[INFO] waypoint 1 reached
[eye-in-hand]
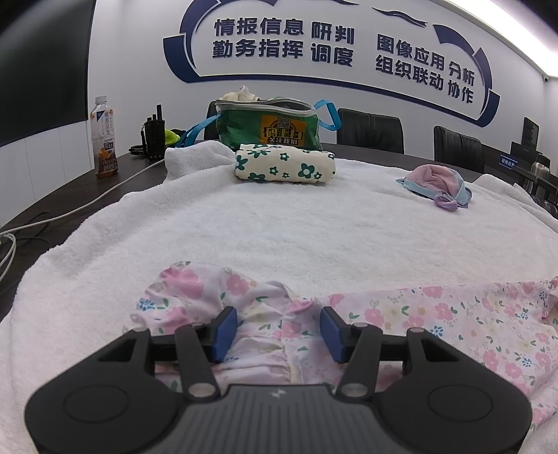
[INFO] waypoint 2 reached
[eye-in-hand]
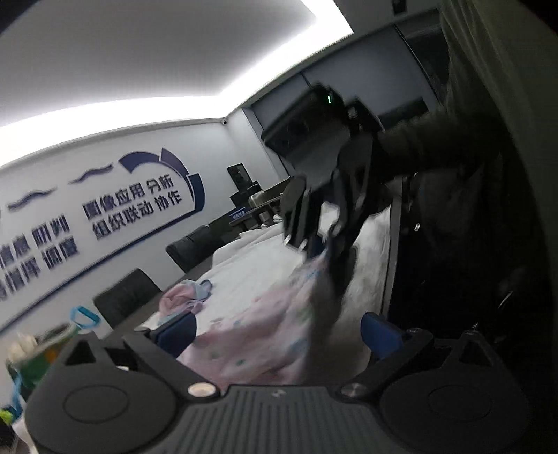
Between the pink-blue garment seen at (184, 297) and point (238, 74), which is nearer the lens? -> The pink-blue garment seen at (184, 297).
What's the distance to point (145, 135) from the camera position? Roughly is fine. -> 119 in.
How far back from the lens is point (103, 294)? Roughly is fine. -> 59 in.
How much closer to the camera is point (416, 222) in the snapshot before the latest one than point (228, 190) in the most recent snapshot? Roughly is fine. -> 147 in.
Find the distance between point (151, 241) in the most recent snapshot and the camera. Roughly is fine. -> 111 in.
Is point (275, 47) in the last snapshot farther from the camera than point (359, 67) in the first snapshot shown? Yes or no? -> Yes.
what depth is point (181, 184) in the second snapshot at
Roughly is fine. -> 133 in.
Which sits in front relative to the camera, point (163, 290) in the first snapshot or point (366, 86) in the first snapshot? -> Point (163, 290) in the first snapshot.
